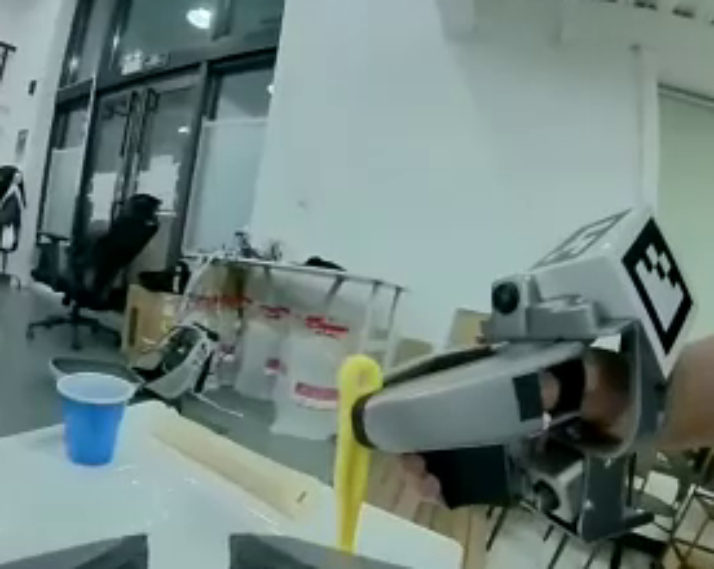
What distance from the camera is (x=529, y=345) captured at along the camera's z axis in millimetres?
215

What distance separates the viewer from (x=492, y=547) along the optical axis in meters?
1.701

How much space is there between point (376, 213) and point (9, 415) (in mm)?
2308

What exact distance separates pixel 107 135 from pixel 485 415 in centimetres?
490.4

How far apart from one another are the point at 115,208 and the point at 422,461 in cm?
434.0

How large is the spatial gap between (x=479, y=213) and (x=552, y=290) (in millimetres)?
2335

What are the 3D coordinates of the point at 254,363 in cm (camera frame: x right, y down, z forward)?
(-54.2, 43.0, 208.2)

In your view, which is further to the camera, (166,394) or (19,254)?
(19,254)

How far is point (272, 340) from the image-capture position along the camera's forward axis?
2.061 metres

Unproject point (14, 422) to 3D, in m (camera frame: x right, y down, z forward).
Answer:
(-1.207, 0.487, 0.981)

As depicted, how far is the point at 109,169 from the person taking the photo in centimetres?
372.9

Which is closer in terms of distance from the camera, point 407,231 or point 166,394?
point 166,394

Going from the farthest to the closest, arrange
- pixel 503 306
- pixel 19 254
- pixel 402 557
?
pixel 19 254, pixel 402 557, pixel 503 306

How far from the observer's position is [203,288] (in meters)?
2.207

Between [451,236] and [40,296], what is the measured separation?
4.084m

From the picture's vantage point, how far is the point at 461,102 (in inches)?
98.11

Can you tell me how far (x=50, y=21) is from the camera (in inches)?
149.64

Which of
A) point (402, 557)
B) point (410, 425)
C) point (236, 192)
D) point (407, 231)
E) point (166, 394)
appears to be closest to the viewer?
point (410, 425)

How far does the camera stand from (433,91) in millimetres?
2541

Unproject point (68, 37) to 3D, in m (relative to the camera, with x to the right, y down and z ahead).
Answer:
(-3.473, -3.621, 4.016)

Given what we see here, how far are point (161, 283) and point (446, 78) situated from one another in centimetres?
217.7

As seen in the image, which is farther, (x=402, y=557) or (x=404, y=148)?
(x=404, y=148)

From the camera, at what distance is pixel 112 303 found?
7.431ft
